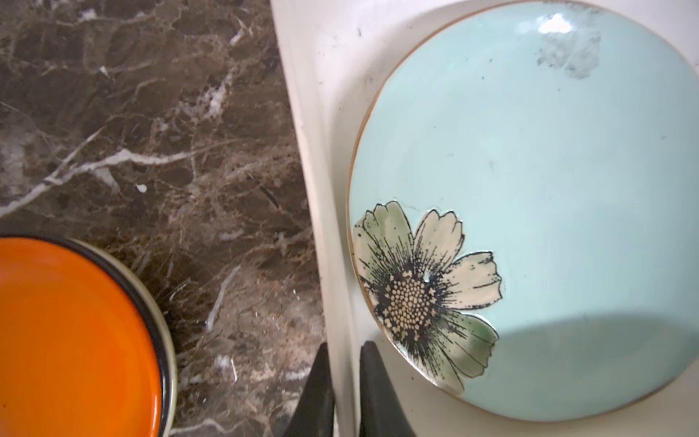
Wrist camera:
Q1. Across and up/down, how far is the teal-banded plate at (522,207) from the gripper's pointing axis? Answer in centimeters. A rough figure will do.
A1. Right: 10cm; up: 3cm.

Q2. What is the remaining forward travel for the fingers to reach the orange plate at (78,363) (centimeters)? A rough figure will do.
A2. 3cm.

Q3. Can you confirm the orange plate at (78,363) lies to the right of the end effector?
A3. No.

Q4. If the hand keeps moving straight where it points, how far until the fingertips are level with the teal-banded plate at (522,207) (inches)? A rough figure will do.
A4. 2in.

